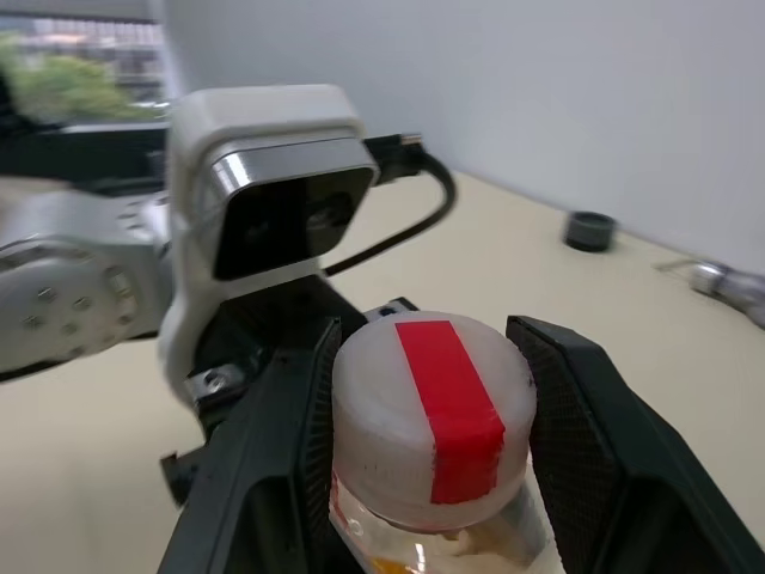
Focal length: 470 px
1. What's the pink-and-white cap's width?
I'd estimate 33 millimeters.
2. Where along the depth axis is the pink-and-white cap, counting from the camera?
I'd say 75 millimeters.
